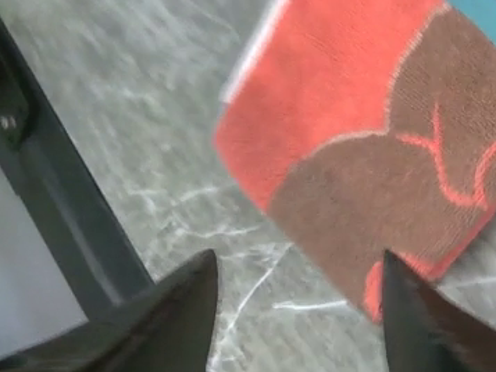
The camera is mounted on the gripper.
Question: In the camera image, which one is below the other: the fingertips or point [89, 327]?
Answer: point [89, 327]

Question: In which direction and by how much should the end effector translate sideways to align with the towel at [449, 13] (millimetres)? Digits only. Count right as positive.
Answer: 52

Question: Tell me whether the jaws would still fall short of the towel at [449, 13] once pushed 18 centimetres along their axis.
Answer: no

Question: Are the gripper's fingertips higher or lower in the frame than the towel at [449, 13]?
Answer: lower

